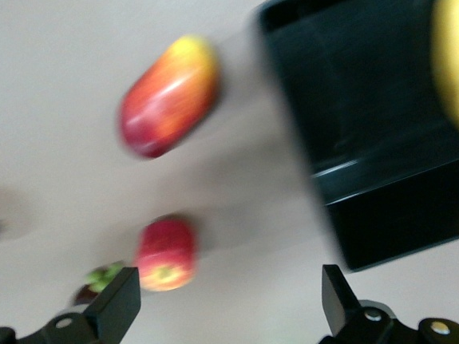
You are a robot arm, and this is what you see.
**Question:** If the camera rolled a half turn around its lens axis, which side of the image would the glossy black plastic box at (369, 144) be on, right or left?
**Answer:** left

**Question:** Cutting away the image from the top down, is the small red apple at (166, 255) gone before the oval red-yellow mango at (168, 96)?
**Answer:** no

